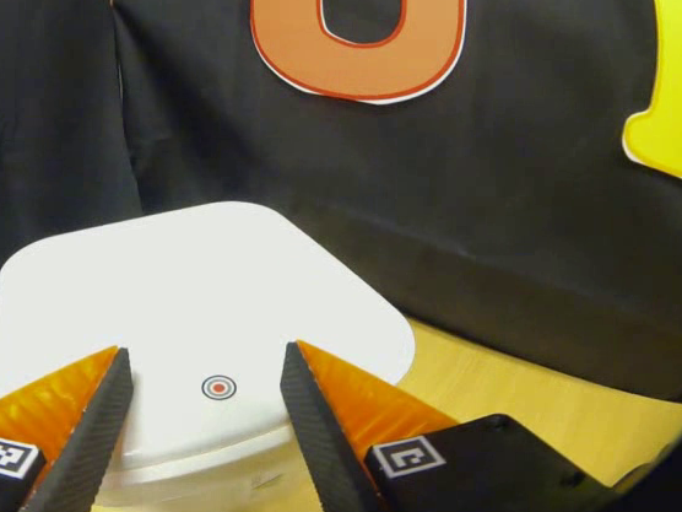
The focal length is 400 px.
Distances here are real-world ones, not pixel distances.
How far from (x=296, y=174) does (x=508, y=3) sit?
354 mm

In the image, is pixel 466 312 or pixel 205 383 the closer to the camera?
pixel 205 383

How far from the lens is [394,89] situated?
0.386m

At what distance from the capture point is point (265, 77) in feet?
1.461

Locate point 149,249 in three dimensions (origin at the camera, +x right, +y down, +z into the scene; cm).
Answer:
(-11.7, -0.2, 22.0)

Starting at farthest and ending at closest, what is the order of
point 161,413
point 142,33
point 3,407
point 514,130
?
point 142,33
point 514,130
point 161,413
point 3,407

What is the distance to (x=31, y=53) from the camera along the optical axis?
39.5cm

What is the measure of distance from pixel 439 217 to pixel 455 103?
0.465 feet

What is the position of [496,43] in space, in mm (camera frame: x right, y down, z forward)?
(170, -215, 311)

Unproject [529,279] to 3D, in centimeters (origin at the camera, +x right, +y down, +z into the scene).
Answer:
(22.0, 3.8, 41.8)

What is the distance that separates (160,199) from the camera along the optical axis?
0.659 m

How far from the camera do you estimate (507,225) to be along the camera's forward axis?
40.1cm

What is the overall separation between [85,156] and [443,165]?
58.5cm

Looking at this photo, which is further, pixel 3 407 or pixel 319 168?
pixel 319 168

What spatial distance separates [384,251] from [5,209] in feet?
2.128

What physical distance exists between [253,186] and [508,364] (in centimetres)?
47.6

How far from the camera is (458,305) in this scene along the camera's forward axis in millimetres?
499

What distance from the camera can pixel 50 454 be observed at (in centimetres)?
6.7

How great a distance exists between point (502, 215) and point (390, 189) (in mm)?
135

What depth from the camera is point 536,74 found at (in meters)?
0.306

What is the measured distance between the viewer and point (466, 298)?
48.6 cm

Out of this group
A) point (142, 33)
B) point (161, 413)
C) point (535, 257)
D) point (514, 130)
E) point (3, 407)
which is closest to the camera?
point (3, 407)

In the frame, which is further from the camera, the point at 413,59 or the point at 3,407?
the point at 413,59
